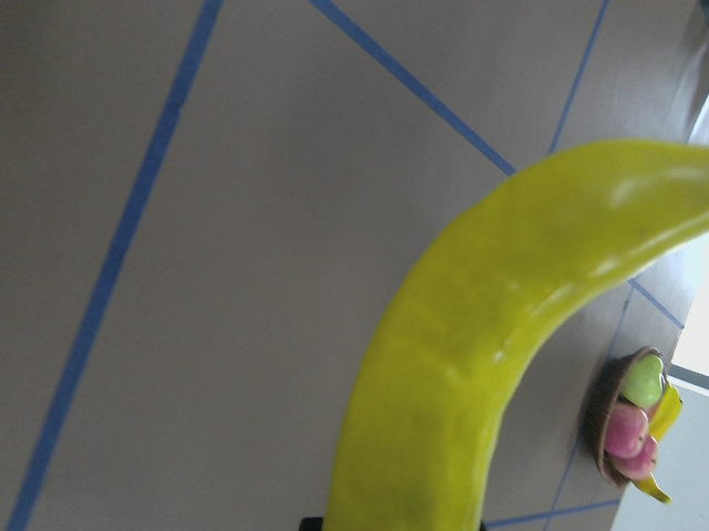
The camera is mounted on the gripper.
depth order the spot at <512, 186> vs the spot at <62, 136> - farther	spot at <62, 136>
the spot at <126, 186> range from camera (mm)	273
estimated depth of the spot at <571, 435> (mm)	801
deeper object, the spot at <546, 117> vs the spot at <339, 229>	spot at <546, 117>
